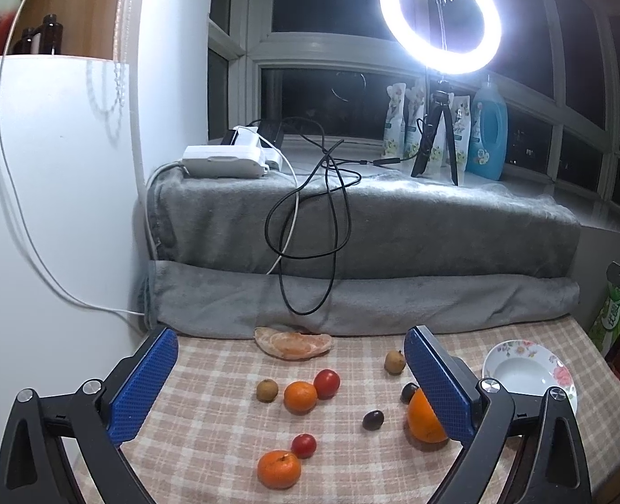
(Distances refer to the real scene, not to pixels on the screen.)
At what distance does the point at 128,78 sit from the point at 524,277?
2.384 feet

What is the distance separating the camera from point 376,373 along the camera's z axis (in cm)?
33.1

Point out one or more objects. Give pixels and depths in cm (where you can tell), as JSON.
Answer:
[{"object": "blue detergent bottle", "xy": [487, 129], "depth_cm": 60.6}, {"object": "lit ring light", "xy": [440, 16]}, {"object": "black tripod", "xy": [441, 99], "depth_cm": 43.3}]

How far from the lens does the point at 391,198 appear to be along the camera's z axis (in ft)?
1.19

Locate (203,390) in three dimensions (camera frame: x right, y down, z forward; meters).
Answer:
(-0.127, 0.169, 0.289)

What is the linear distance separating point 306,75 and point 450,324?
3.331 feet

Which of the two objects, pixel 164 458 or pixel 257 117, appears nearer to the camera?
pixel 164 458

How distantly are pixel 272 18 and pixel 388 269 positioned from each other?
1.04m

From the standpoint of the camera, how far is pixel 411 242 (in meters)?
0.39

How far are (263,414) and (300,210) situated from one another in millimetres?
260

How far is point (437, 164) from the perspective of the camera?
0.71 meters

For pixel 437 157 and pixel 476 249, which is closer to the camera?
pixel 476 249

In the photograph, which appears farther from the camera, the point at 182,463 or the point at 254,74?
the point at 254,74

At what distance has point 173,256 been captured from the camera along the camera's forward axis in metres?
0.40

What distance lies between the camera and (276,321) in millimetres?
380

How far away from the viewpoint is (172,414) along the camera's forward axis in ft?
0.82

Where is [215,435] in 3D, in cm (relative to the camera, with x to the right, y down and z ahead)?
(-9.7, 19.8, 23.8)

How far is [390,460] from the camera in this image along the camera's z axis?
0.722 ft
